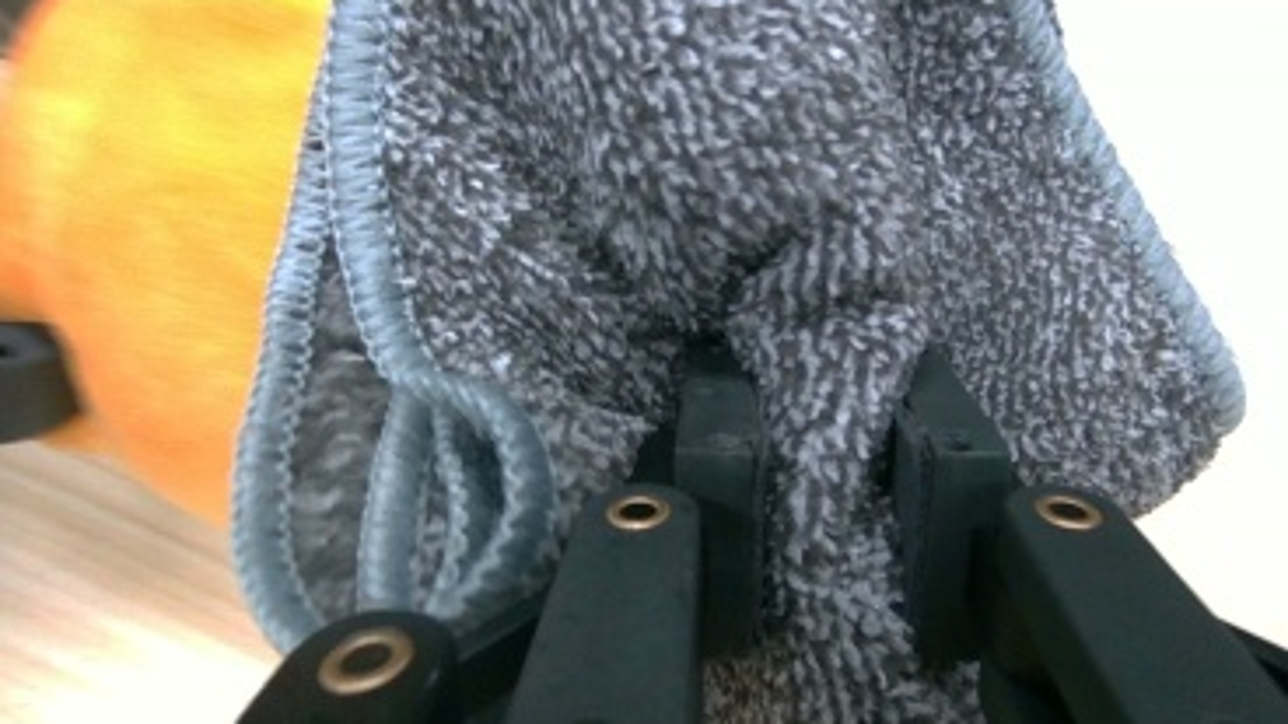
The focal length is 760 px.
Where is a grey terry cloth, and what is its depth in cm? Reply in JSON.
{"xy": [677, 131], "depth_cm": 8.4}
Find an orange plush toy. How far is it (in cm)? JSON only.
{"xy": [162, 54], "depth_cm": 9.4}
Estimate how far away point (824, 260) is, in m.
0.087
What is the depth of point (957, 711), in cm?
7.7
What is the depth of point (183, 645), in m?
0.152
